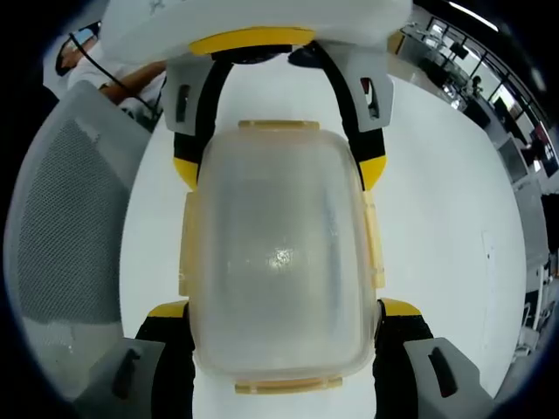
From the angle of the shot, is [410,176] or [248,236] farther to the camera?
[410,176]

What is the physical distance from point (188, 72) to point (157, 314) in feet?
0.420

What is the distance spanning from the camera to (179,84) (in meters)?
0.067

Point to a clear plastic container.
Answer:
[280,253]

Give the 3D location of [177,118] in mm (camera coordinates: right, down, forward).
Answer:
(-62, -57, 86)

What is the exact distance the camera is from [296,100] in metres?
0.247

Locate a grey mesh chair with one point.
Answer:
[70,209]

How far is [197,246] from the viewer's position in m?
0.101

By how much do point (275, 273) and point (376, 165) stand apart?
0.339 ft

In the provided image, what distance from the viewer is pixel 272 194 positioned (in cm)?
11.1

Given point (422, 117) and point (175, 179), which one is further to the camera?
point (422, 117)

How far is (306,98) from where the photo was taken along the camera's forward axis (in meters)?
0.251

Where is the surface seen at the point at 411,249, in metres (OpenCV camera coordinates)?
(0.155, 0.041, 0.180)

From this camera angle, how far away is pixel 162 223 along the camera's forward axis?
0.565 ft

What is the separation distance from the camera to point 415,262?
175 mm

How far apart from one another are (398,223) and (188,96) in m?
0.233

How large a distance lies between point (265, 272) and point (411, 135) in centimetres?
33.3

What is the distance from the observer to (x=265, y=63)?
293mm

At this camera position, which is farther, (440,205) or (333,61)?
(440,205)
